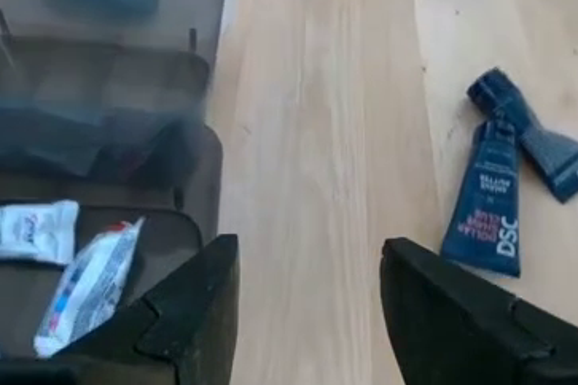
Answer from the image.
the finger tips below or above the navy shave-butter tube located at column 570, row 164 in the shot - below
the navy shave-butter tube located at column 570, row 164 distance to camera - 34.2 centimeters
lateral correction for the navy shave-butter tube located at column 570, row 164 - right
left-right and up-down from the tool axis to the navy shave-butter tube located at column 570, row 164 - right by 19.8 centimeters; down by 6.2 centimeters
